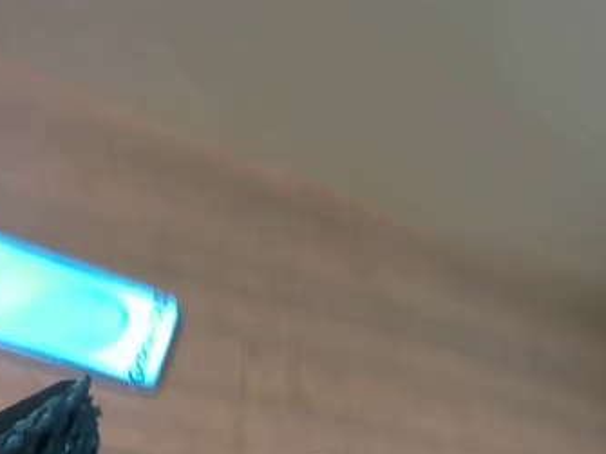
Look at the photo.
- How far is point [579, 444] from me, looking through this camera?
- 0.454 m
- How far is point [174, 362] from me, looking through this camera?
- 0.358 m
- How far is point [482, 122] from me, looking through this camera?
- 0.626 m
- How far is point [518, 141] from me, looking through this camera?
- 0.642 m
- How far is point [406, 37] from me, looking through this camera?
- 0.573 m
- How far is point [433, 71] from me, looking through this camera?
- 0.593 m
- the depth at point [561, 274]?
- 0.742 m
